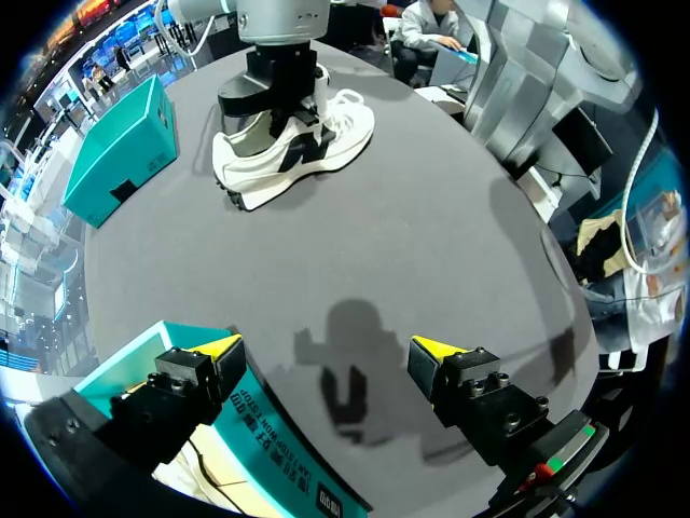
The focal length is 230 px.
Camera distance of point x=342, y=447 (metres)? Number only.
0.228
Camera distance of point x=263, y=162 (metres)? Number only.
0.285
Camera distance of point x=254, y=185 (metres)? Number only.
0.311
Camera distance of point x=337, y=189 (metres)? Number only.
0.351
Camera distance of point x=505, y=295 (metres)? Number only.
0.297
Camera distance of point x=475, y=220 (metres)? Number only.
0.338
